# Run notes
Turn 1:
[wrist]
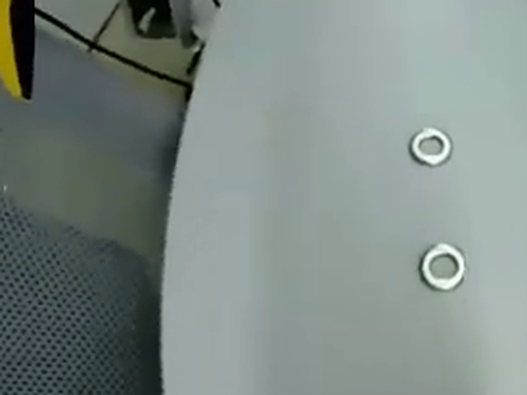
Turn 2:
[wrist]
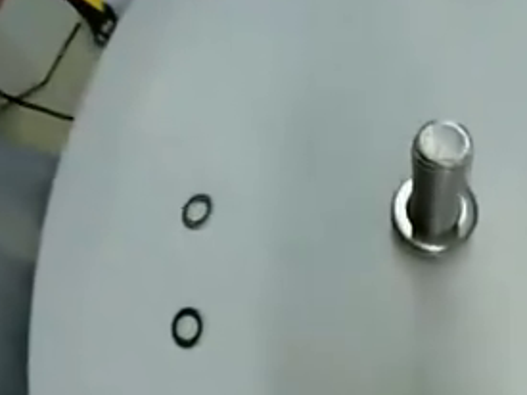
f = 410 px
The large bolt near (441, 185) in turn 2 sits 12.0 cm from the camera.
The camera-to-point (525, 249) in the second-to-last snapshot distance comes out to 13.6 cm.
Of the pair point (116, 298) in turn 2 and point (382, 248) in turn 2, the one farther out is point (116, 298) in turn 2.
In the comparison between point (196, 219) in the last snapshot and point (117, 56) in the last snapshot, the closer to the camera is point (196, 219) in the last snapshot.
